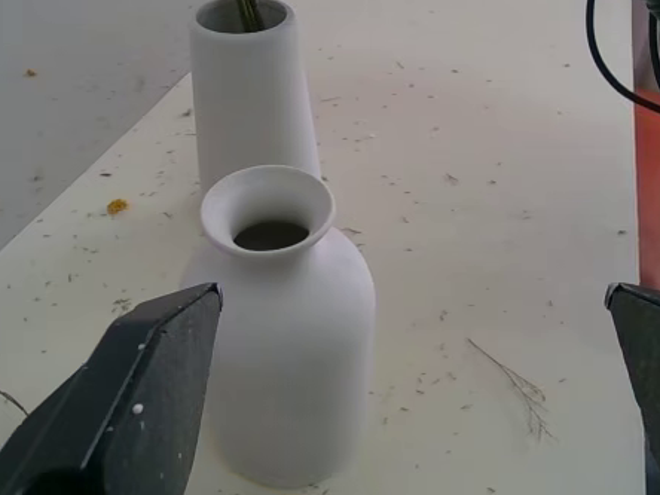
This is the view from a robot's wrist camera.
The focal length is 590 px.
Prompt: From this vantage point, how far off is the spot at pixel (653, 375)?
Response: 8.6 cm

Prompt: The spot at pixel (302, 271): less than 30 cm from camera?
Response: Yes

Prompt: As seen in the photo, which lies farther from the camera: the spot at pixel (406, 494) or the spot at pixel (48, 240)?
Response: The spot at pixel (48, 240)

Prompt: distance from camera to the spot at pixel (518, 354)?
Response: 31.8 cm

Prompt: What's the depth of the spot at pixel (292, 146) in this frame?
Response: 33.7 cm

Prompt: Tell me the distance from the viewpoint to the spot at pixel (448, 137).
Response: 47.0 cm

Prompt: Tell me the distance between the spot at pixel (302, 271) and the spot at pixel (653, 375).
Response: 12.5 cm

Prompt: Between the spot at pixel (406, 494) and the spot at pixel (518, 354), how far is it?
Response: 10.3 cm

